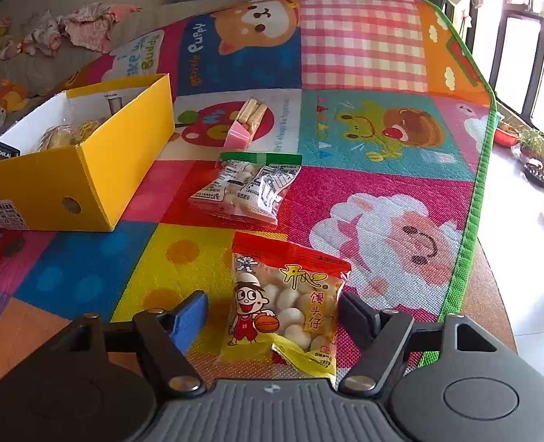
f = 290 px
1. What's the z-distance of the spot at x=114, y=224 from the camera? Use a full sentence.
The camera is separated from the spot at x=114, y=224 by 21.5 cm.
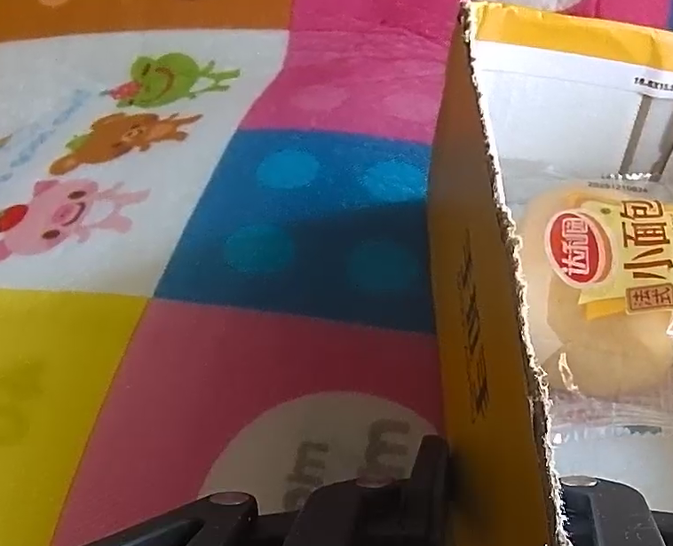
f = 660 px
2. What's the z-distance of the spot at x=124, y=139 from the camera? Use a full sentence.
The camera is separated from the spot at x=124, y=139 by 28.9 cm.
